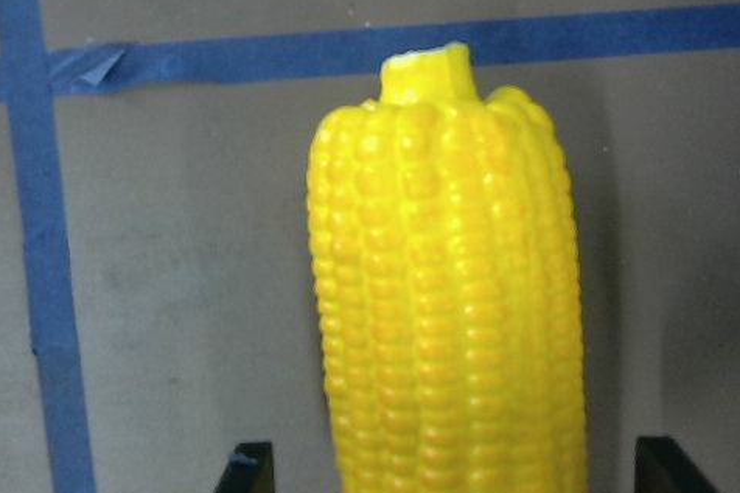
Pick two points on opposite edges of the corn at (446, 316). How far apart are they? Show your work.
Real span ≈ 4.9 cm
Edge pixels: (321, 326), (578, 306)
Apparent span = sqrt((578 - 321)^2 + (326 - 306)^2) = 258 px
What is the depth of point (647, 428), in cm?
17.4
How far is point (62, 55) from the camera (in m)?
0.159
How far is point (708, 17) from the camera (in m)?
0.163
